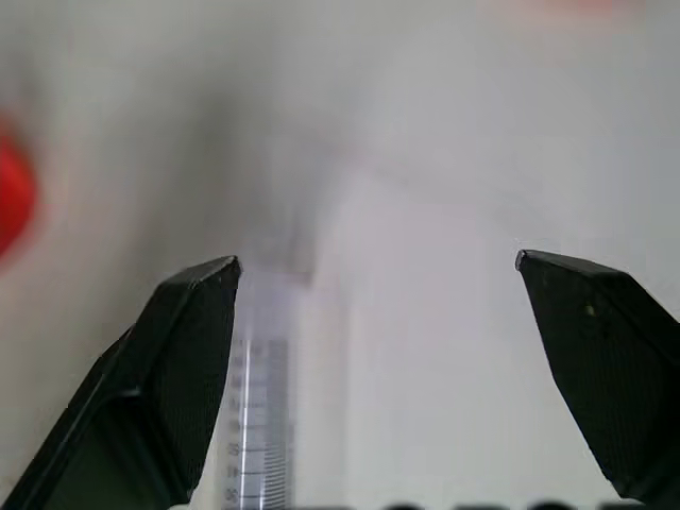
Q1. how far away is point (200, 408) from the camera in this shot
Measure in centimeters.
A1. The depth is 7.1 centimeters.

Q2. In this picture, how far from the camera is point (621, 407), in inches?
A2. Around 2.6 inches.

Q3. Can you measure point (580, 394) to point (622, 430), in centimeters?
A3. 1.1 centimeters or so.

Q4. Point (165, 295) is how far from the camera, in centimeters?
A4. Approximately 7.2 centimeters.

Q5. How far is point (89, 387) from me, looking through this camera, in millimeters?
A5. Roughly 60 millimeters.

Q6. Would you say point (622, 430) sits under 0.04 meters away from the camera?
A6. No.

